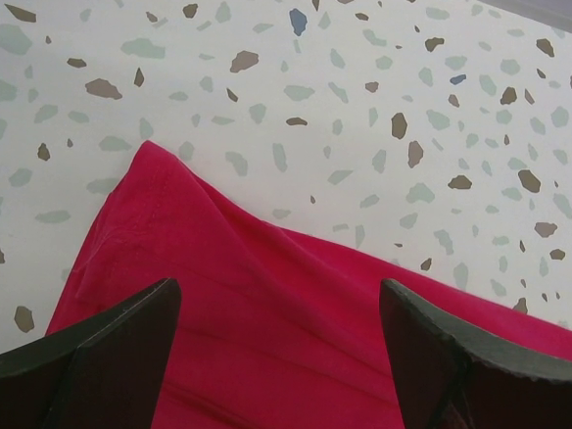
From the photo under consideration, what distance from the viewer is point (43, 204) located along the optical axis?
0.213 m

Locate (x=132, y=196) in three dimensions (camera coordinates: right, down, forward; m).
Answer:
(-0.084, -0.010, 0.212)

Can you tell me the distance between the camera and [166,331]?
0.133 m

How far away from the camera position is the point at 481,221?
0.267 metres

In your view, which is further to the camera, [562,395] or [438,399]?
[438,399]

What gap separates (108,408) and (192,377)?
4.81 inches

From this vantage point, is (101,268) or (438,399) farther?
(101,268)

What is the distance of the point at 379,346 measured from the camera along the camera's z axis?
22.6 cm

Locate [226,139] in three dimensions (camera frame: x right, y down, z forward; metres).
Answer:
(-0.037, -0.047, 0.243)

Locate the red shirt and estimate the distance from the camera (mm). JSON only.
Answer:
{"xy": [273, 329], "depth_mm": 216}

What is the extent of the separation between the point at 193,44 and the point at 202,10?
2.8cm

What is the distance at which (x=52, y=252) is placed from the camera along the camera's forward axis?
0.683 ft

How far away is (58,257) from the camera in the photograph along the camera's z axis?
0.208 metres

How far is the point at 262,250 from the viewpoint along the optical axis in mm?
220

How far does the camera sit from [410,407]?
10.7 centimetres

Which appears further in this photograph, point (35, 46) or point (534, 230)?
point (534, 230)

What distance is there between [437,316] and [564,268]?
0.239 metres

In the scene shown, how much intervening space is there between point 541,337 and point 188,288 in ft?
0.775
